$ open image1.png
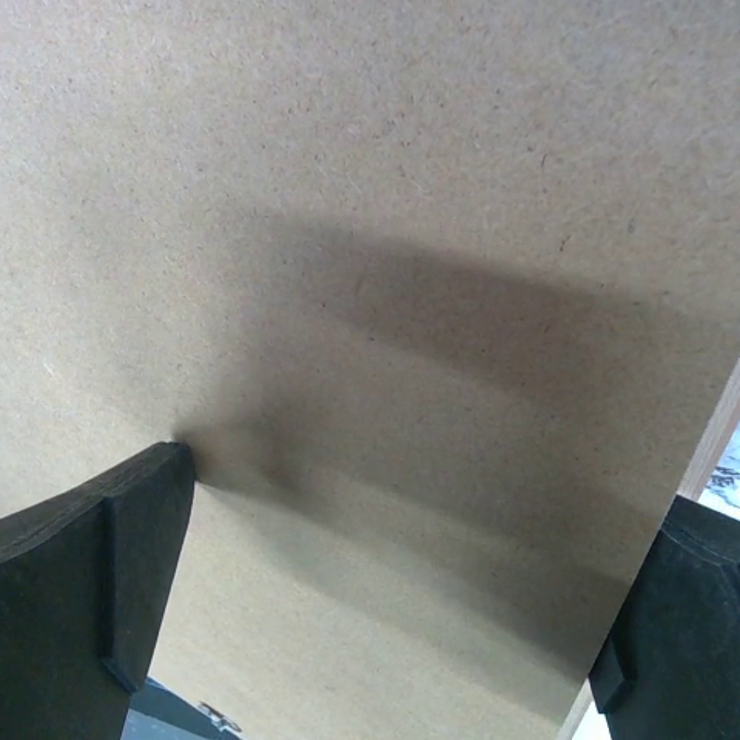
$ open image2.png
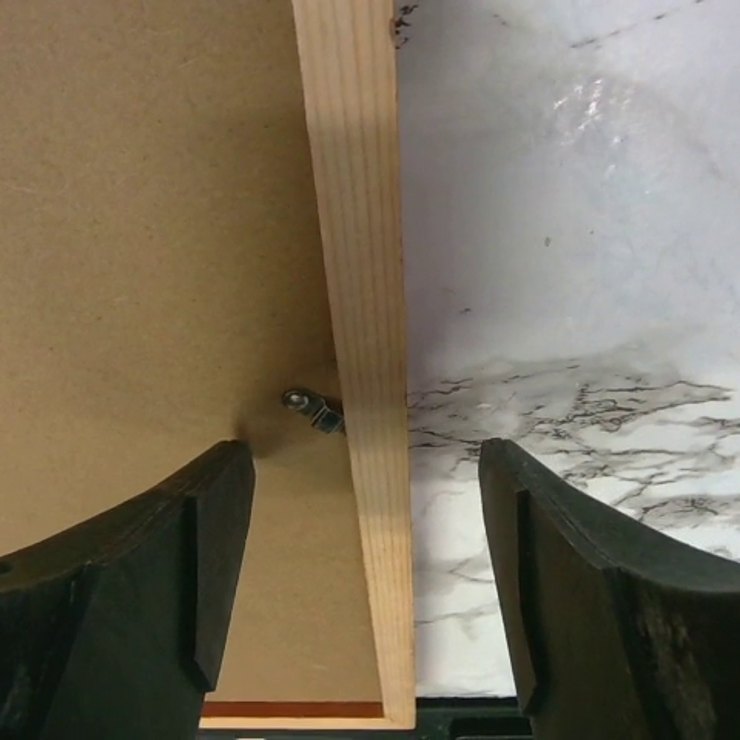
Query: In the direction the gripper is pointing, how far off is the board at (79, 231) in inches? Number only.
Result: 0.8
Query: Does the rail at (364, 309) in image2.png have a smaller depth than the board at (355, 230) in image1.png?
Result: No.
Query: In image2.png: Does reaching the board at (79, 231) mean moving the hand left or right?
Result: left
